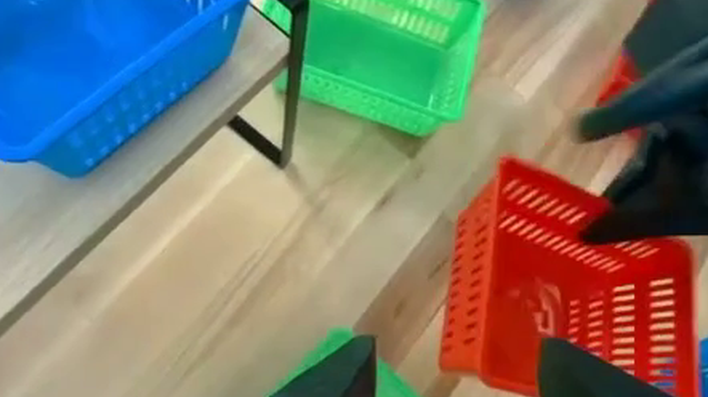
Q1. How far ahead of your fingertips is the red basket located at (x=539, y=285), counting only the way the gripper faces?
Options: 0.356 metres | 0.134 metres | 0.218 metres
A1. 0.218 metres

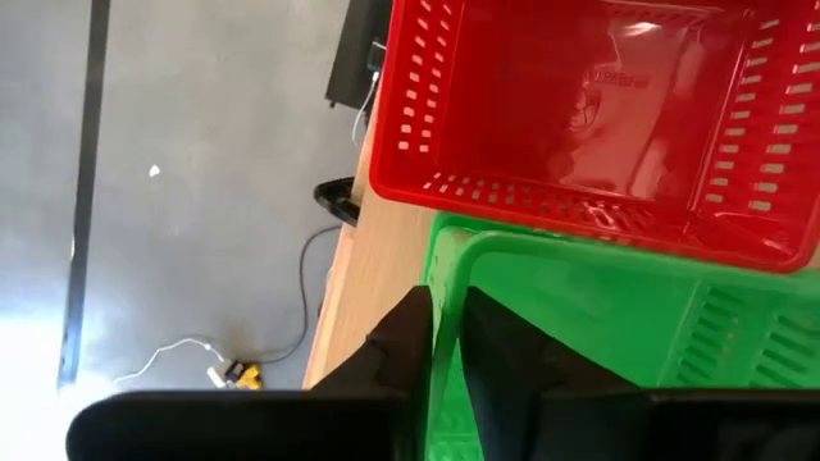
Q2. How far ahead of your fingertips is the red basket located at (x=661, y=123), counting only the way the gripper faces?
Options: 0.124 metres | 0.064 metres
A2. 0.124 metres

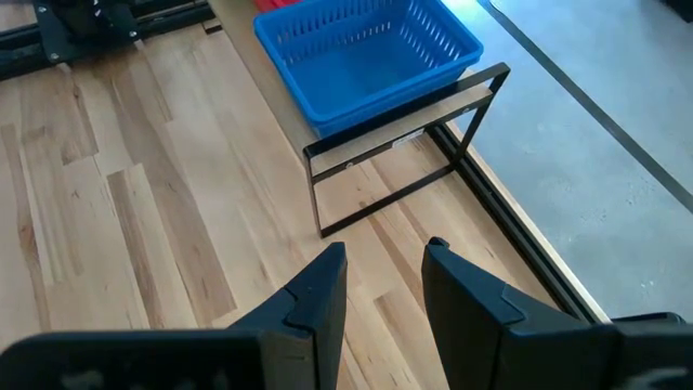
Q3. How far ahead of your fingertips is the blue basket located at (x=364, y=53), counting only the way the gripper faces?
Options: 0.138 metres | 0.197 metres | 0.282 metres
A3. 0.282 metres

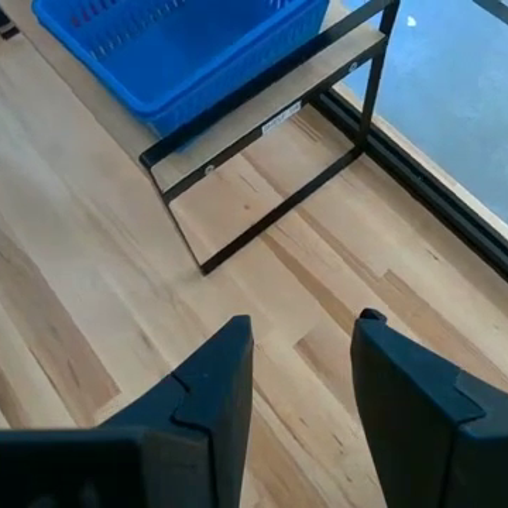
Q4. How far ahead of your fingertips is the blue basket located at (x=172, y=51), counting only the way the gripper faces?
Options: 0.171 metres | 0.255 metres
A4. 0.255 metres

